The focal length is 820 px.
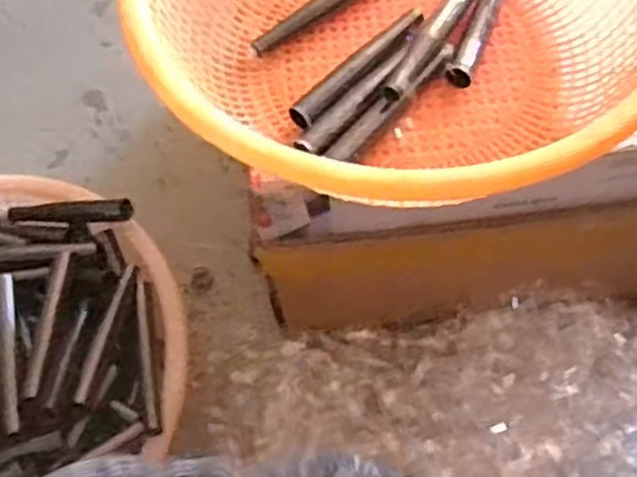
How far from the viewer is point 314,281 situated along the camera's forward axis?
78.0 centimetres

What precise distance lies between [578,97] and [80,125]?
24.92 inches

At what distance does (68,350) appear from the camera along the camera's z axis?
71.4 centimetres

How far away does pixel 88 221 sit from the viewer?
828mm

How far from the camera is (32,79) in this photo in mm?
1048

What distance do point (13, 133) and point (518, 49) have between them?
64.6 centimetres

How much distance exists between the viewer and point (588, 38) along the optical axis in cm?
64.5

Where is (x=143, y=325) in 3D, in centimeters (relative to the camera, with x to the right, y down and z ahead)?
(-16.0, 7.8, 77.0)

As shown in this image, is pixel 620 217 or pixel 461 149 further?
pixel 620 217

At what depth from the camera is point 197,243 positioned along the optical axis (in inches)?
37.05

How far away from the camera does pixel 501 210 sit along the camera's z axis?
26.79 inches

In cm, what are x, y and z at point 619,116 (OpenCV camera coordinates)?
(18.1, -7.3, 47.8)

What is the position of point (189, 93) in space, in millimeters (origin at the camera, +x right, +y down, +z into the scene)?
(-82, -93, 514)

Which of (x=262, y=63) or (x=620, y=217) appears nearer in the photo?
(x=262, y=63)

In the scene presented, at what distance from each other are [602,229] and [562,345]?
0.117 meters

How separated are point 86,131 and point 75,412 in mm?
431

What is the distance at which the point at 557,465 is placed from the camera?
0.697m

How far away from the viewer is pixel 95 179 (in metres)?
0.981

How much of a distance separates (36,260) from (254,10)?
1.009ft

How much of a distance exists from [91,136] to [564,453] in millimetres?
651
